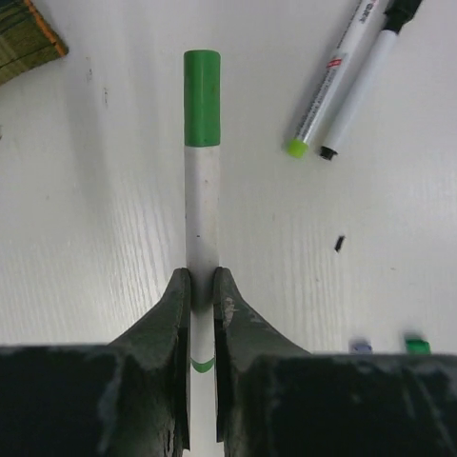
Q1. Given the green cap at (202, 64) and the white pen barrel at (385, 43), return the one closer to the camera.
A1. The green cap

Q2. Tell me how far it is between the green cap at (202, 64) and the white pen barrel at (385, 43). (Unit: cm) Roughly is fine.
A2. Approximately 13 cm

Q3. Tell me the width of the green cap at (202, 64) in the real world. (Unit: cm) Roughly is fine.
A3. Approximately 1 cm

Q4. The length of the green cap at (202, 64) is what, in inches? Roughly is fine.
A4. Approximately 1 in

